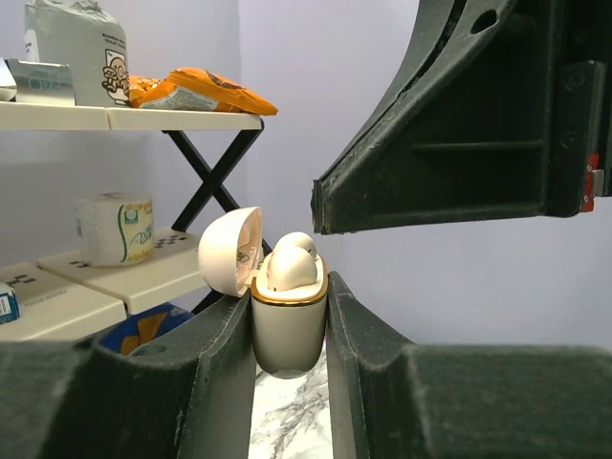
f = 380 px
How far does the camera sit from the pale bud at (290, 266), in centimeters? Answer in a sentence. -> Seen from the camera, the pale bud at (290, 266) lies at a depth of 10.8 cm.
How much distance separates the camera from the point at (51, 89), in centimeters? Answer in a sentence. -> By my estimate, the point at (51, 89) is 34.3 cm from the camera.
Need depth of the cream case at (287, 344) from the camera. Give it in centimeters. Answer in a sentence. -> The picture puts the cream case at (287, 344) at a depth of 10.7 cm.
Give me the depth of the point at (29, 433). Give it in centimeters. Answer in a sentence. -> Relative to the camera, the point at (29, 433) sits at a depth of 3.1 cm.
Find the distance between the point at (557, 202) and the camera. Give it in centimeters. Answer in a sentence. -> The point at (557, 202) is at a depth of 12.8 cm.
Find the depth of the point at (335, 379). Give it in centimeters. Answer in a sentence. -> Along the camera's viewing axis, the point at (335, 379) is 8.8 cm out.
